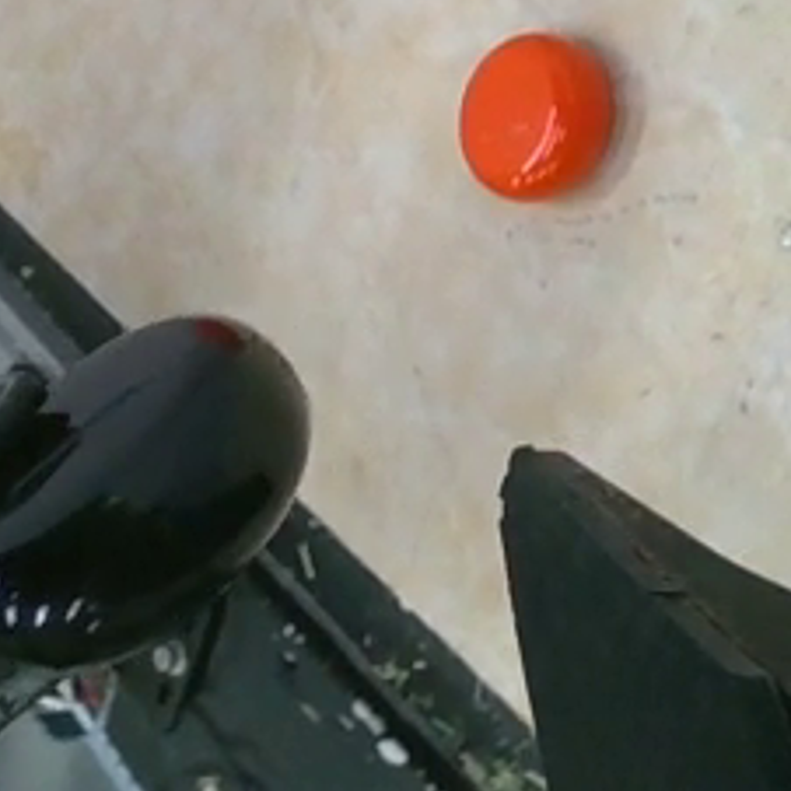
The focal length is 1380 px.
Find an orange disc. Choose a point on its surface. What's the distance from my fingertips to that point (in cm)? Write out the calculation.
Where the fingertips would meet: at (203, 471), depth ≈ 14.9 cm
Orange disc: at (537, 99), depth ≈ 38.6 cm
Ahead = object depth - fingertip depth = 38.6 - 14.9 = 23.7 cm
Right of the fingertips ≈ 8.8 cm
Down from the fingertips ≈ -7.2 cm
Distance = √(ahead² + right² + down²) = √(23.7² + 8.8² + (-7.2)²) = 26.3 cm
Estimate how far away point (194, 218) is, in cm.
56.4
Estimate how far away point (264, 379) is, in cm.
15.8
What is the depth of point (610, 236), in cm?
38.9
